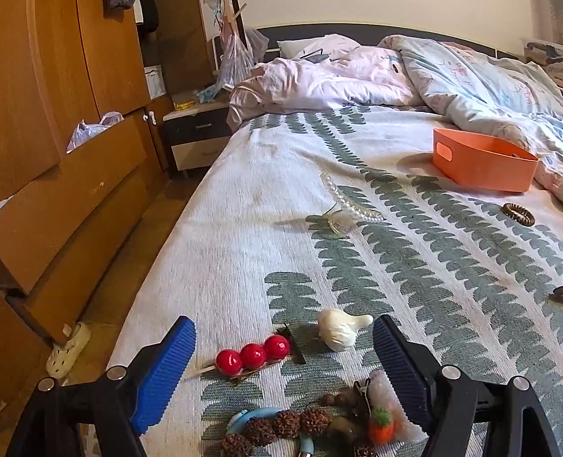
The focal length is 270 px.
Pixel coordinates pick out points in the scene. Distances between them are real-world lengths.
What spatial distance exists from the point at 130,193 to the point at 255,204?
892mm

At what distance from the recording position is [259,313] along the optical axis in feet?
0.750

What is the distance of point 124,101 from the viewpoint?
110.7cm

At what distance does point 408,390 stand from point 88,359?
941mm

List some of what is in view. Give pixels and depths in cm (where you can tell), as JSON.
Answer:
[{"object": "blue bangle", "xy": [274, 448]}, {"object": "white clip", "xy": [339, 326], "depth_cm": 17.9}, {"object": "carrot-and-rabbit clip", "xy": [381, 428], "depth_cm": 11.4}, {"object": "red-ball hair clip", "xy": [253, 356], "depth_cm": 17.5}]

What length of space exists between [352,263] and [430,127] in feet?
2.079

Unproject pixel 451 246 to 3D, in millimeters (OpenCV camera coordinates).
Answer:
(194, 18, 268)

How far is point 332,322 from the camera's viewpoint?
0.598 ft

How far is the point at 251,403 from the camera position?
162 millimetres

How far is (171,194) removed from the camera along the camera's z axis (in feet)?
4.847

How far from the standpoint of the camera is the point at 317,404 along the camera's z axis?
0.157 meters

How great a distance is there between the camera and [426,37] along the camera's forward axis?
1.256m

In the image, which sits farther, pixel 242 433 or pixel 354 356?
pixel 354 356

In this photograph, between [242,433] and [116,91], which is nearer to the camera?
[242,433]

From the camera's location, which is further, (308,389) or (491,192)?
(491,192)

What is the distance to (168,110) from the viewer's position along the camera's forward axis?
157.1 centimetres

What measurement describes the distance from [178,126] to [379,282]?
60.00 inches

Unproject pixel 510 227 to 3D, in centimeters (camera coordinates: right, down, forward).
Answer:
(29.3, -0.7, 25.7)
